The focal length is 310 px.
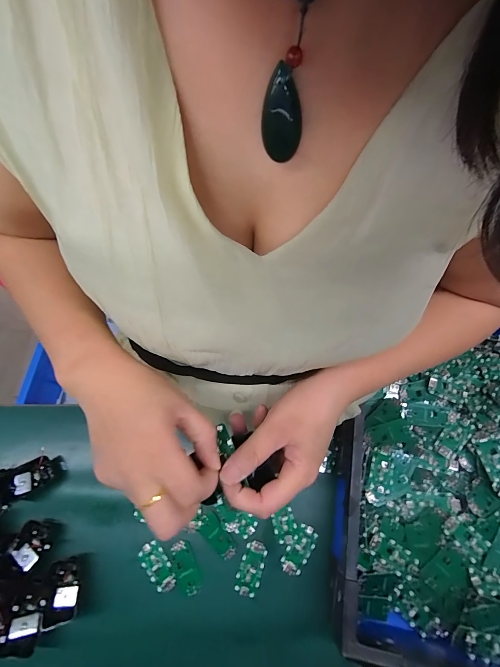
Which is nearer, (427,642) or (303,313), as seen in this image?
(303,313)

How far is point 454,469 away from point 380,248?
0.425 metres

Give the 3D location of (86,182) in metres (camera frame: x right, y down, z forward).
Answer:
(-0.078, -0.072, 0.146)

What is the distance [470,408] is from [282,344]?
16.32 inches

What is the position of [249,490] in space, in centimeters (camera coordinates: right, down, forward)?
(-0.1, 11.4, 22.2)

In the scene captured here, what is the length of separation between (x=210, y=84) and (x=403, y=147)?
82mm

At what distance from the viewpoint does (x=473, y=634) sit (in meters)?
0.364

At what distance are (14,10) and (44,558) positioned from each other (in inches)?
22.01

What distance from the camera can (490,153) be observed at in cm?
10.3

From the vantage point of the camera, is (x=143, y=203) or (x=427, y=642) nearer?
(x=143, y=203)

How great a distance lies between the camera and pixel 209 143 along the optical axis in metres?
0.137

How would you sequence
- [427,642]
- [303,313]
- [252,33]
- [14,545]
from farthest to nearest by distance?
[14,545], [427,642], [303,313], [252,33]

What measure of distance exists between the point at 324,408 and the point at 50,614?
45.3 cm

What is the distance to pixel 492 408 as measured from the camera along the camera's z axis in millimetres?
446

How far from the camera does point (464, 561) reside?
39.0 cm

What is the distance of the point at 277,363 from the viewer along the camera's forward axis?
0.656 feet

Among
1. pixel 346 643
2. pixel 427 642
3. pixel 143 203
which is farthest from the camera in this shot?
pixel 427 642

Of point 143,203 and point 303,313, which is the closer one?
point 143,203

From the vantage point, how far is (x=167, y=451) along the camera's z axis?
7.67 inches

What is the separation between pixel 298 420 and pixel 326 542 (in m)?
0.321

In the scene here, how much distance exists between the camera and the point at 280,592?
1.355 ft

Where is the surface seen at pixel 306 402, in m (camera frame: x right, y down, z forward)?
(0.042, 0.052, 0.229)

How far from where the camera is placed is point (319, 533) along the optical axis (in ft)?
1.442
